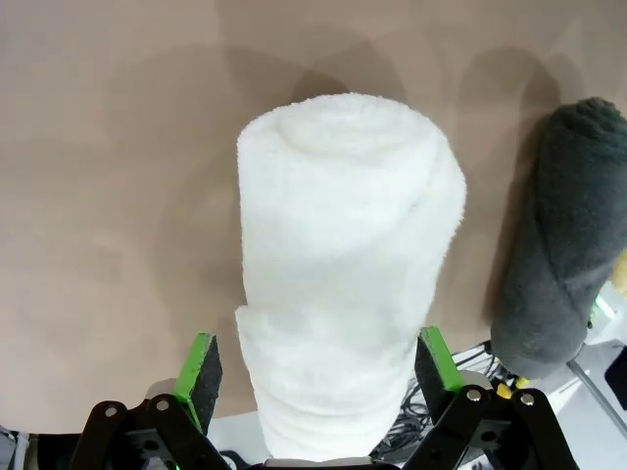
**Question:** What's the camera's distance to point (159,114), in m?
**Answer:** Looks like 0.14 m.

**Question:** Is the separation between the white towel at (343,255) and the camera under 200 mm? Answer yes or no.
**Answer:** Yes

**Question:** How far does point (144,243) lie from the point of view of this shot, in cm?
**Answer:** 16 cm.

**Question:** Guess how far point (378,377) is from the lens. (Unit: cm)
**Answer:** Around 14 cm.

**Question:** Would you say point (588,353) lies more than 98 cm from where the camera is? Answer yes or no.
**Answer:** Yes

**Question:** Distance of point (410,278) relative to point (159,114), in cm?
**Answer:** 12 cm or so.

